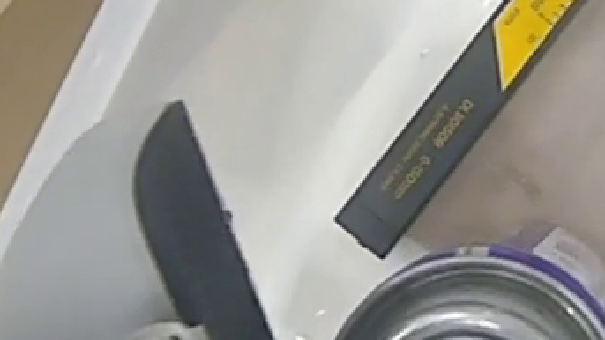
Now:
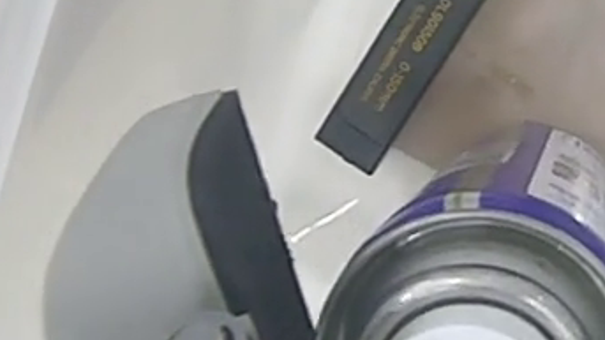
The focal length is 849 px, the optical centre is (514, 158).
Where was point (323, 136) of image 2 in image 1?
[341, 219]
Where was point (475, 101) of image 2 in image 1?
[487, 197]
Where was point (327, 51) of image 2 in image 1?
[353, 146]
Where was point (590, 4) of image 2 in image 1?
[600, 119]
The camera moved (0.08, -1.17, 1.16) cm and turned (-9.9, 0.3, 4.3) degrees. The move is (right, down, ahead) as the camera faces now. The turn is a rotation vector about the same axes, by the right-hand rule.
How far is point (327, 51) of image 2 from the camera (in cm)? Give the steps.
In image 1: (353, 146)
Lens distortion: small
With the camera's turn undone = (353, 146) rotated by (9.9, -0.3, -4.3) degrees = (340, 10)
Shift in y = 10 - 51 = -41 px
Pixels from centre = 10 - 158 = -148 px
Depth = (focal length · move down - pixels from centre · move ahead) / shift = (849 · (-1.17) - (-148) · 1.16) / (-41) = (-993.33 - (-171.68)) / (-41) = -821.65 / (-41) = 20.0 cm
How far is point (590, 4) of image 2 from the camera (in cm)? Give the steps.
In image 1: (600, 119)
Lens distortion: small
With the camera's turn undone = (600, 119) rotated by (9.9, -0.3, -4.3) degrees = (589, -37)
Shift in y = -37 - 4 = -41 px
Pixels from centre = -37 - 158 = -195 px
Depth = (focal length · move down - pixels from centre · move ahead) / shift = (849 · (-1.17) - (-195) · 1.16) / (-41) = (-993.33 - (-226.2)) / (-41) = -767.13 / (-41) = 18.7 cm
